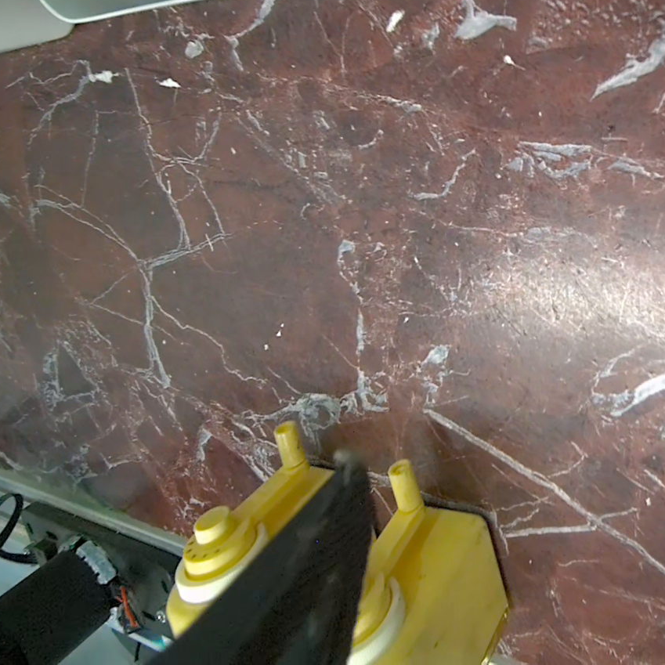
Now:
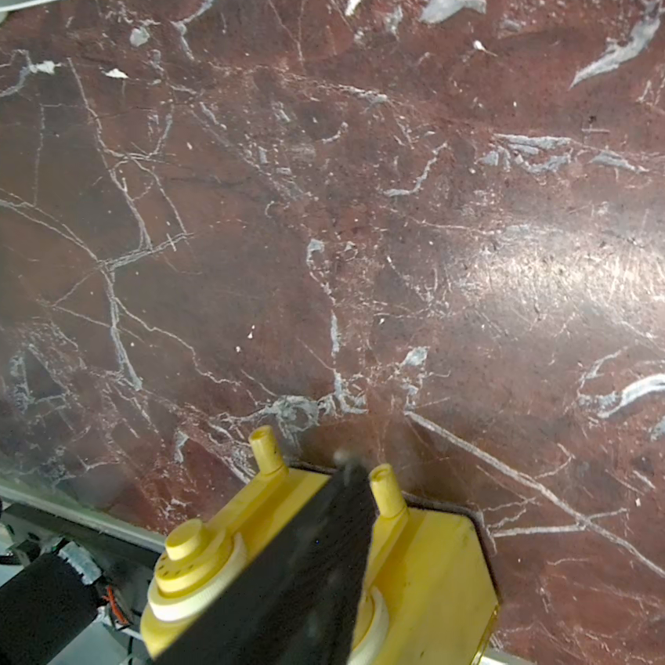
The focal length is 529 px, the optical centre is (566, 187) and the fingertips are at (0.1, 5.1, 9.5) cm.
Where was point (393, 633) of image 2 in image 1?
[408, 623]
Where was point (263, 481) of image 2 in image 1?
[286, 474]
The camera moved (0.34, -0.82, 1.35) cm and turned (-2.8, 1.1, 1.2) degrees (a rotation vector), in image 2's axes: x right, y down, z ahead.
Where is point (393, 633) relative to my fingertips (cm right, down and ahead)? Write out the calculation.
Same point in image 1: (408, 623)
Lens distortion: small
Without the rotation = (408, 623) rotated by (2.8, -1.1, -1.2) degrees = (412, 587)
Parallax in y = 587 - 633 = -46 px
Pixels from centre = 587 - 187 = 400 px
Depth = (focal length × move down - pixels from centre × move ahead) / parallax = (529 × (-0.82) - 400 × 1.35) / (-46) = (-433.78 - 540) / (-46) = -973.78 / (-46) = 21.2 cm
Right of the camera ≈ -6.9 cm
Down from the camera ≈ 16.7 cm
From the fingertips = (right, down, depth) - fingertips = (-6.9, 16.7, 21.2) - (0.1, 5.1, 9.5) = (-7.0, 11.6, 11.7) cm
Between the fingers? no
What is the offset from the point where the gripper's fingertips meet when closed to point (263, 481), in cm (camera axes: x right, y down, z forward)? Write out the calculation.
Same point in image 1: (286, 474)
Lens distortion: small
Without the rotation = (286, 474) rotated by (2.8, -1.1, -1.2) degrees = (286, 450)
Parallax in y = 450 - 481 = -31 px
Pixels from centre = 450 - 187 = 263 px
Depth = (focal length × move down - pixels from centre × move ahead) / parallax = (529 × (-0.82) - 263 × 1.35) / (-31) = (-433.78 - 355.05) / (-31) = -788.83 / (-31) = 25.4 cm
Right of the camera ≈ -14.5 cm
Down from the camera ≈ 13.1 cm
From the fingertips = (right, down, depth) - fingertips = (-14.5, 13.1, 25.4) - (0.1, 5.1, 9.5) = (-14.6, 8.0, 15.9) cm
Between the fingers? no
